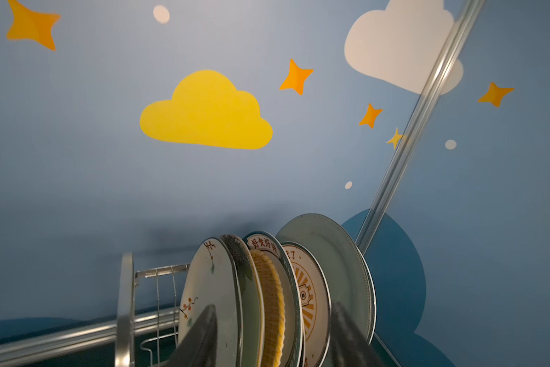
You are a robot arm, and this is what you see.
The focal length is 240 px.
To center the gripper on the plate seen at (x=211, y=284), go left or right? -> left
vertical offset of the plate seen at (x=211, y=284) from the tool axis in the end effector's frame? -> down 18.4 cm
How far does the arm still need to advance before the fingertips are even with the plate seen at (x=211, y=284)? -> approx. 17.1 cm
